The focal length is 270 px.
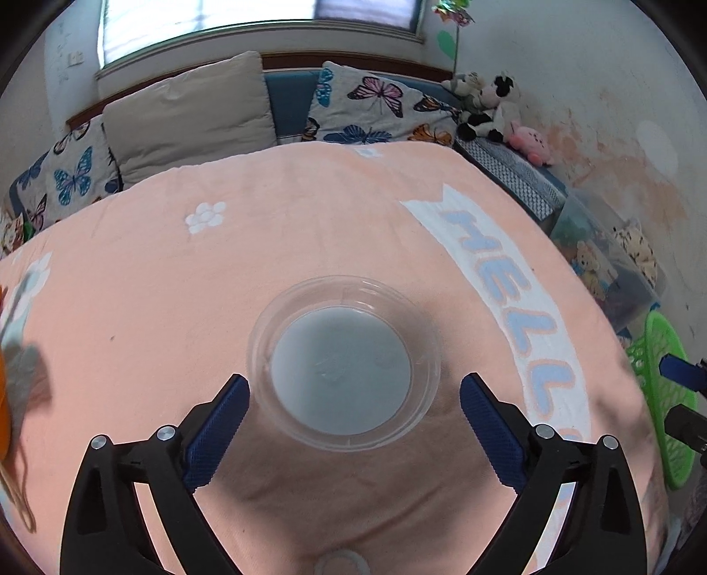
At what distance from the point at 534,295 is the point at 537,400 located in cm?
9.5

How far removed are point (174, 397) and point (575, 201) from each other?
2.945 feet

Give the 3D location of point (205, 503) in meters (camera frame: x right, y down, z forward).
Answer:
(-0.069, 0.096, 0.087)

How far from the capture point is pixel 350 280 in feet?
0.58

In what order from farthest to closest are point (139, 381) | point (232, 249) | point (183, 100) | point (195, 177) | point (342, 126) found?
point (342, 126) > point (183, 100) > point (195, 177) > point (232, 249) > point (139, 381)

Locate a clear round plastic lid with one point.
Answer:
(344,362)

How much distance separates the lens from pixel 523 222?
0.26m

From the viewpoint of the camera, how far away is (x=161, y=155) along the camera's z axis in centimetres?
62.5

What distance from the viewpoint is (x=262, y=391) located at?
0.13m

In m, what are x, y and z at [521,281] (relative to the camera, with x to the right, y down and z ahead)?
(0.146, -0.017, 0.202)

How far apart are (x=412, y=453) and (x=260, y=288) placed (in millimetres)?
130

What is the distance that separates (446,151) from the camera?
33.7 cm

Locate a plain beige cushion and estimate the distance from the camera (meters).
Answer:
[190,119], 0.593 meters

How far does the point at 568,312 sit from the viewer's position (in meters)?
0.18

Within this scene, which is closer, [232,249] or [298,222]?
[232,249]

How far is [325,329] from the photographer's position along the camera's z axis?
15.3 centimetres

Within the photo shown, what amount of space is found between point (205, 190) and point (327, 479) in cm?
26.7

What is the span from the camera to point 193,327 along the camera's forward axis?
14.3 centimetres

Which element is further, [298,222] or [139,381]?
[298,222]
